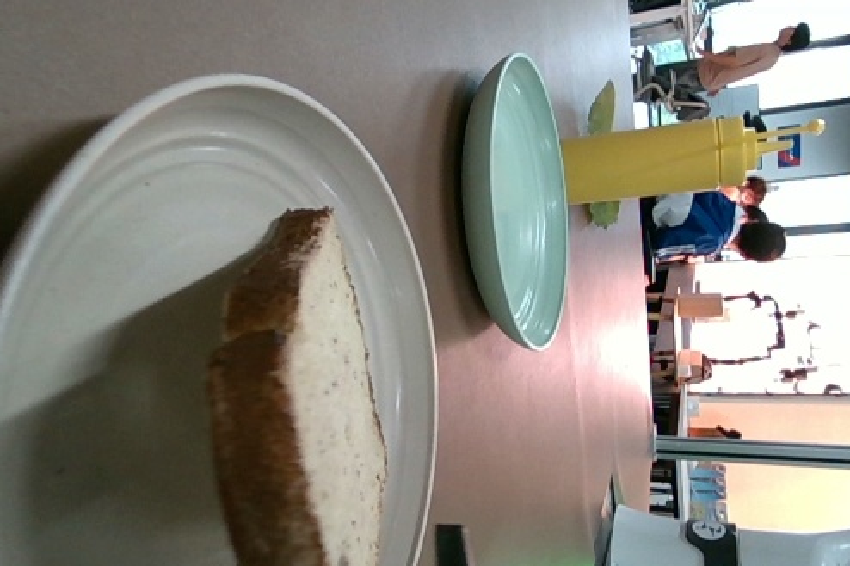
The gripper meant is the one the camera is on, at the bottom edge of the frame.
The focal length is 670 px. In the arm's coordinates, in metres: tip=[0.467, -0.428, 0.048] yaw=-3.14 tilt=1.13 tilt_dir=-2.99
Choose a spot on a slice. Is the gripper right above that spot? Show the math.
Slice: pixel (305, 458)
Going straight down, the gripper lands at: (209, 539)
Gap right in the image ≈ -0.063 m (measured parallel to the ground, though from here the point appears right of the landing spot)
Gap up in the image ≈ 0.037 m
Image right, in the arm's axes = (cos(yaw), sin(yaw)) = (cos(-3.14), sin(-3.14)) = (-1.000, -0.002)
Image up, in the arm's axes = (-sin(yaw), cos(yaw)) = (0.002, -1.000)
Move = gap right · image right + gap up · image up = -0.063 · (-1.000, -0.002) + 0.037 · (0.002, -1.000) = (0.063, -0.037) m
New position = tip + move = (0.467, -0.428) + (0.063, -0.037) = (0.530, -0.465) m
Length of the move = √(0.063² + (-0.037)²) = 0.073 m
Lined up (within 0.02 m)? 0.073 ≥ 0.02, so no
